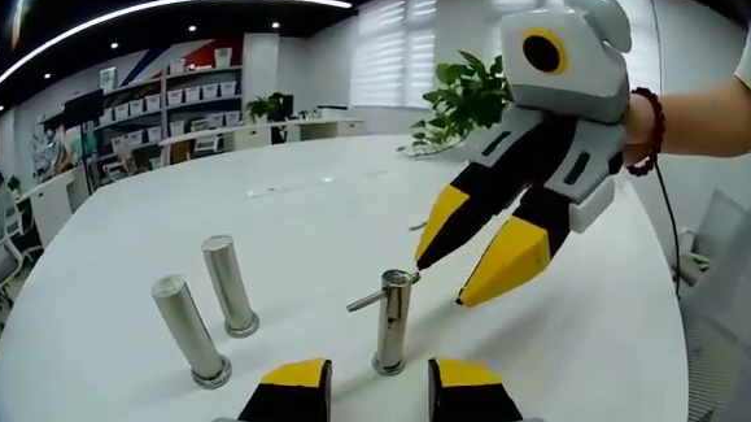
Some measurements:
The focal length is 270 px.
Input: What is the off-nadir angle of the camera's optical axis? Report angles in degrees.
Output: 69
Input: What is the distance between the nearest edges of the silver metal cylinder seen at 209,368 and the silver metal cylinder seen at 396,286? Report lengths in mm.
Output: 82
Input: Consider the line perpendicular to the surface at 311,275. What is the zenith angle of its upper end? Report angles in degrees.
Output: 0
